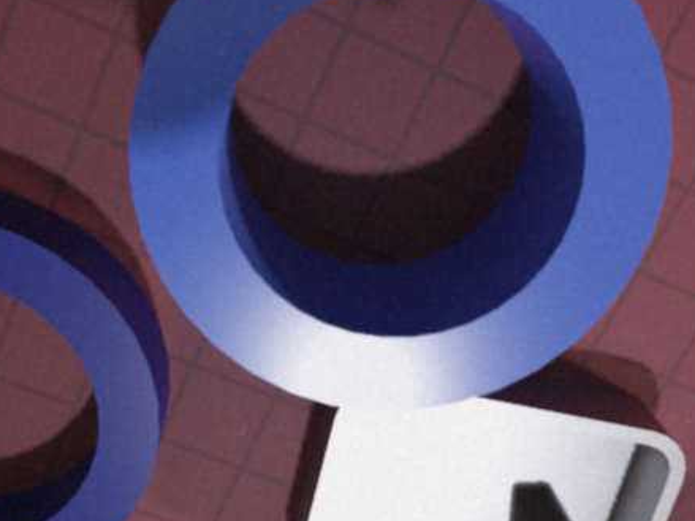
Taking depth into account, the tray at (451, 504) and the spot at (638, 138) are 0.128 m apart.
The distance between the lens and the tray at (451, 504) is 0.281 m.
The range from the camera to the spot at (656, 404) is 0.277 m.
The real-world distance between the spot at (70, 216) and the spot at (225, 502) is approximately 0.094 m.
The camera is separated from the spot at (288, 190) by 0.250 m.
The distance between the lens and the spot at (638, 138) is 0.201 m.
